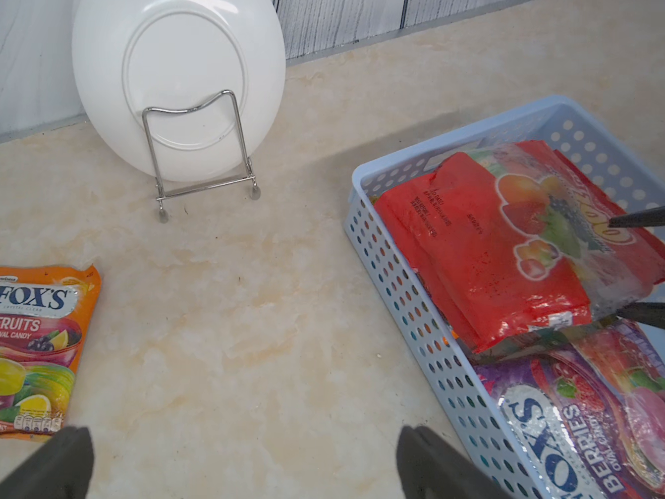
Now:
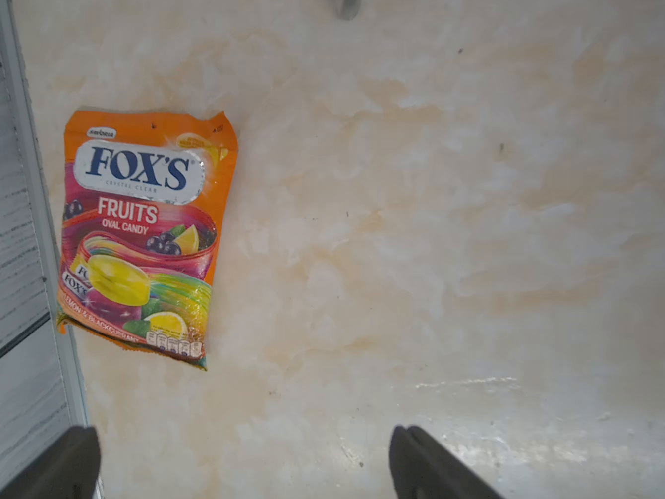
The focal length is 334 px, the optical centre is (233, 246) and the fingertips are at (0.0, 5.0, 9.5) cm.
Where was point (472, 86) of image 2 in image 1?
[223, 252]
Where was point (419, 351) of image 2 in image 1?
[212, 398]
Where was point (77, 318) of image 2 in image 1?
out of view
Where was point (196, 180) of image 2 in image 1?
[71, 302]
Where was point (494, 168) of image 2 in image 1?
[237, 288]
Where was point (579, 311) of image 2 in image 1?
[286, 357]
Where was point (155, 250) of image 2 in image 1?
[34, 349]
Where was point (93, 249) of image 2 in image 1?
out of view
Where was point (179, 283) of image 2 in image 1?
[50, 371]
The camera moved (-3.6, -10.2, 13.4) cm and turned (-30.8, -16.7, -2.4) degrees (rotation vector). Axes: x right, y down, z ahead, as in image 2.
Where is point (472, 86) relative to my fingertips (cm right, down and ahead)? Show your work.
Match in image 1: (223, 252)
Lens distortion: small
Without the rotation = (223, 252) rotated by (30.8, 16.7, 2.4) degrees = (335, 52)
Disparity in x = 335 - 472 = -137 px
Pixels from centre = 335 - 233 = 102 px
Depth = (focal length × move right - pixels from centre × move ahead) / disparity = (334 × (-3.6) - 102 × 13.4) / (-137) = (-1202.4 - 1366.8) / (-137) = -2569.2 / (-137) = 18.8 cm
Right of the camera ≈ 13.5 cm
Down from the camera ≈ -8.5 cm
From the fingertips = (right, down, depth) - fingertips = (13.5, -8.5, 18.8) - (0.0, 5.0, 9.5) = (13.5, -13.5, 9.3) cm
If I closed now, would that point be between the fingertips? no
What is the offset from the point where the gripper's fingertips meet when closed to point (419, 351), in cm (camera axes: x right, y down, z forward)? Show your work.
Match in image 1: (212, 398)
Lens distortion: small
Without the rotation = (212, 398) rotated by (30.8, 16.7, 2.4) degrees = (308, 210)
Disparity in y = 210 - 351 = -141 px
Pixels from centre = 210 - 246 = -36 px
Depth = (focal length × move down - pixels from centre × move ahead) / disparity = (334 × (-10.2) - (-36) × 13.4) / (-141) = (-3406.8 - (-482.4)) / (-141) = -2924.4 / (-141) = 20.7 cm
Right of the camera ≈ 11.5 cm
Down from the camera ≈ 6.1 cm
From the fingertips = (right, down, depth) - fingertips = (11.5, 6.1, 20.7) - (0.0, 5.0, 9.5) = (11.5, 1.1, 11.2) cm
If I closed now, would that point be between the fingertips? no
